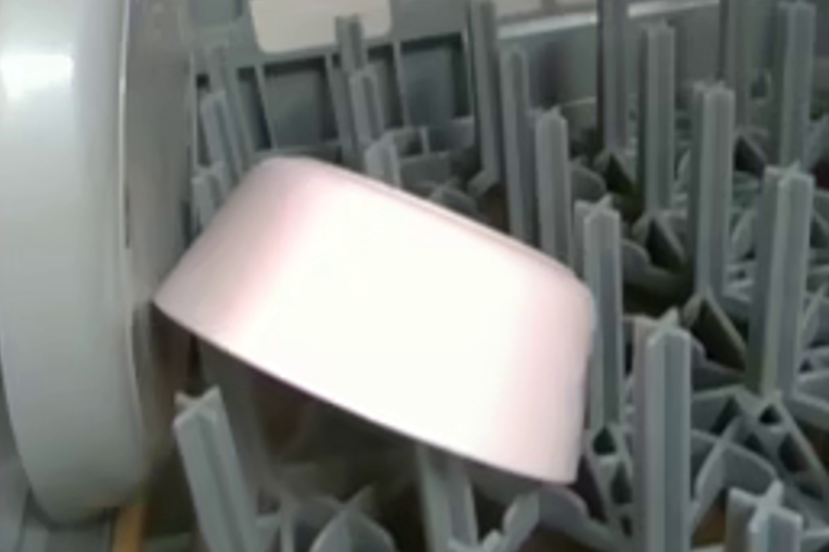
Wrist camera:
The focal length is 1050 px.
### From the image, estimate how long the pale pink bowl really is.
approximately 10.0 cm

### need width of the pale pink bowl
approximately 5.1 cm

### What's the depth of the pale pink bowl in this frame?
approximately 23.5 cm

